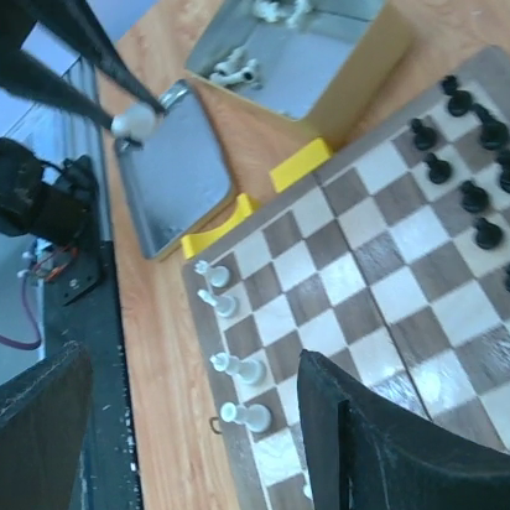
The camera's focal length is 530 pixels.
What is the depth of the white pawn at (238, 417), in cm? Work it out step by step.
Real size ≈ 3.6 cm
Edges: (220, 416), (271, 419)
Apparent size = √((271 − 220)² + (419 − 416)²) = 51 px
Distance from the camera = focal length × real size ÷ apparent size = 530 × 3.6 ÷ 51 = 37.4 cm
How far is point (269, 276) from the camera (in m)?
0.41
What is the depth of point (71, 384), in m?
0.13
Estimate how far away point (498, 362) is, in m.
0.29
